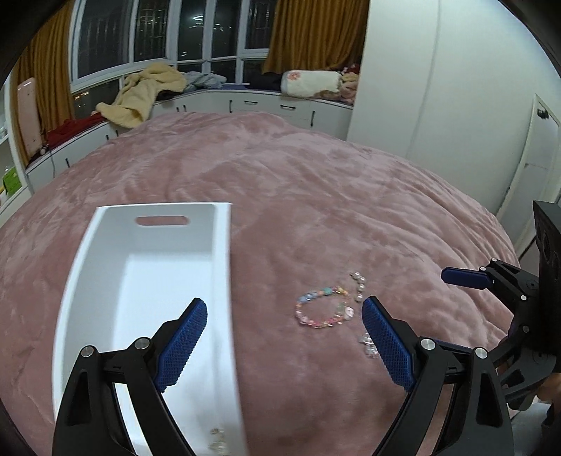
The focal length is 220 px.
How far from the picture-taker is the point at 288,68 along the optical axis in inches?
62.96

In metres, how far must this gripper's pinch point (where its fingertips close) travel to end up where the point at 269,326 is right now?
0.143

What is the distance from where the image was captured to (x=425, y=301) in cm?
28.1

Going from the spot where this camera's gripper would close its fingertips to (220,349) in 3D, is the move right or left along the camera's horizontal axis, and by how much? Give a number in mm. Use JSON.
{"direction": "left", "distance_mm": 48}

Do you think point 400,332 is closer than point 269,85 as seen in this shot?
Yes

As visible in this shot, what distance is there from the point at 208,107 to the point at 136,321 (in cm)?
217.8

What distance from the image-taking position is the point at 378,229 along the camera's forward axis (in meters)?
0.398

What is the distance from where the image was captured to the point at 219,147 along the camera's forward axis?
0.517 metres

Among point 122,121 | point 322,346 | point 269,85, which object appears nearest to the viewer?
point 322,346

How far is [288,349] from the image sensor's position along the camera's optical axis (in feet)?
0.777

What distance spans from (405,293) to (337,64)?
1.926 meters

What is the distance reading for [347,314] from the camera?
274 mm

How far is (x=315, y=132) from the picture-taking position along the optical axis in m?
0.766

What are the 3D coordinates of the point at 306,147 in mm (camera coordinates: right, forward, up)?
(73, 622, 293)

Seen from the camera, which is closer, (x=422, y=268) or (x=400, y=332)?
(x=400, y=332)

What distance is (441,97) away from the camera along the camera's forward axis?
742mm

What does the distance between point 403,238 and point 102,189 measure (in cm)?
75.1

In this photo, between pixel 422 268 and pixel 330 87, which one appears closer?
pixel 422 268

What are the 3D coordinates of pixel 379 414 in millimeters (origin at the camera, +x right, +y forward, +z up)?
(114, 173, -204)

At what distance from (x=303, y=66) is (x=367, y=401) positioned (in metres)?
2.339

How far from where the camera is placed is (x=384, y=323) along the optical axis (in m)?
0.086

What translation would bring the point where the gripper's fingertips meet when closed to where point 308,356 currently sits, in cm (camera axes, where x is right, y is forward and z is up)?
(3.1, 10.2, -10.3)

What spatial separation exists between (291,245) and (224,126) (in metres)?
0.480

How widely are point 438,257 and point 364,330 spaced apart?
24.3 centimetres

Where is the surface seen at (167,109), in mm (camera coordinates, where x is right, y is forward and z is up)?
(-969, 1352, 1108)

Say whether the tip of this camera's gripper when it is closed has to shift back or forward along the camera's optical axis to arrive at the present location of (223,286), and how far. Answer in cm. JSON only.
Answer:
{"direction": "forward", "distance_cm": 5.0}

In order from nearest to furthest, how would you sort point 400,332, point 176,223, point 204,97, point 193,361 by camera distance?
point 400,332 → point 193,361 → point 176,223 → point 204,97
